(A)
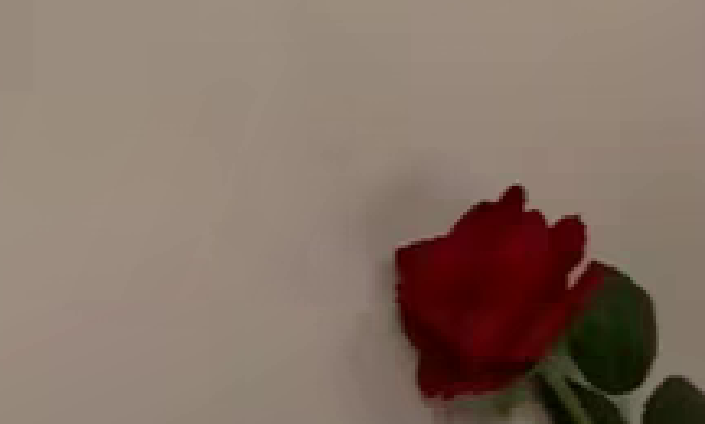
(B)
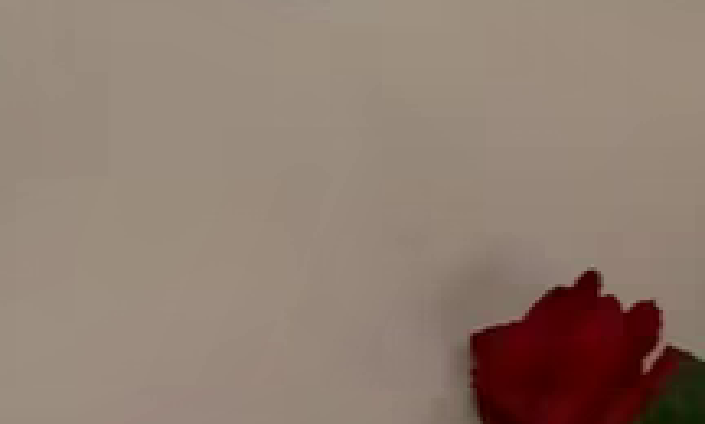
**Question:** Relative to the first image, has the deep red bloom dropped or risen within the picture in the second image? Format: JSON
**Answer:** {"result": "dropped"}

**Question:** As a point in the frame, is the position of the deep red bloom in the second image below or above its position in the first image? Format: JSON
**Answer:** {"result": "below"}

